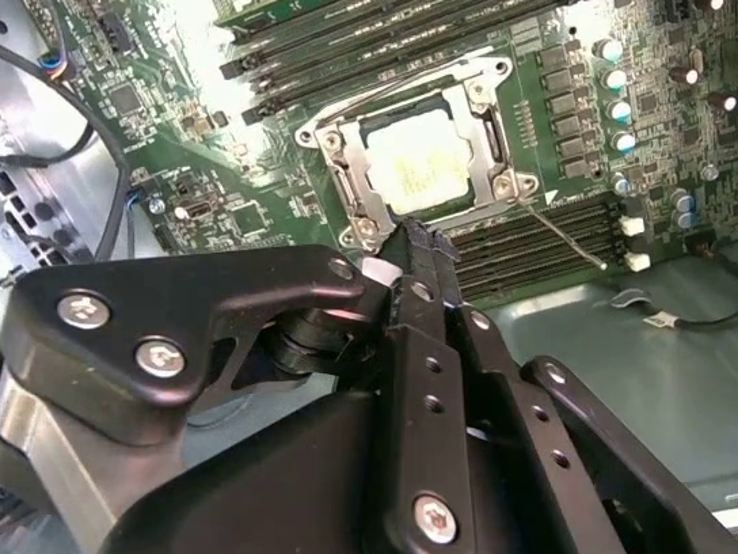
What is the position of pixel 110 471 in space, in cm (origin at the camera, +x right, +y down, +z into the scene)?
(-3.1, 2.3, 6.5)

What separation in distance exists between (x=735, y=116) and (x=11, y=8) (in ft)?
1.094

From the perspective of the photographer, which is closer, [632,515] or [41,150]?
[632,515]

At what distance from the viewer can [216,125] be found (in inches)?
10.14

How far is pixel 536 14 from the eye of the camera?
222 millimetres

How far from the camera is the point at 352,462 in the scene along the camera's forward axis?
73 mm

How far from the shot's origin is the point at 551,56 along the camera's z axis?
0.745ft

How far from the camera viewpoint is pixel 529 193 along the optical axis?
0.259 m

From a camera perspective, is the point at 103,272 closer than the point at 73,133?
Yes

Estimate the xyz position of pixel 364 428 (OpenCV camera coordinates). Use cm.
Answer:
(-0.1, 2.3, 8.0)

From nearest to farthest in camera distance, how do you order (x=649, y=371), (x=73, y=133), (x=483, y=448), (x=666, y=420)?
(x=483, y=448), (x=666, y=420), (x=649, y=371), (x=73, y=133)

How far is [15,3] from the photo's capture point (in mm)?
249

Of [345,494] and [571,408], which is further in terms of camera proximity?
[571,408]

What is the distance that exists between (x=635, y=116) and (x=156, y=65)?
0.218 m

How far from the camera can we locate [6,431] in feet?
0.240

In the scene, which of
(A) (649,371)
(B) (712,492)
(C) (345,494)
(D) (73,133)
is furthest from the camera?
(D) (73,133)

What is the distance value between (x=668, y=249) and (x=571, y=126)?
0.285 ft

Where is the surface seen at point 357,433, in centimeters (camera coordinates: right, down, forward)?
(-0.2, 2.3, 7.9)

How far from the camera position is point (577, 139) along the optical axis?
241 mm

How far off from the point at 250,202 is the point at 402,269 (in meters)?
0.156

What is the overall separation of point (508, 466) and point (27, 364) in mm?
69

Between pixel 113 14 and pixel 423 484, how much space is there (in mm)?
251

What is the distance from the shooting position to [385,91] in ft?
0.792
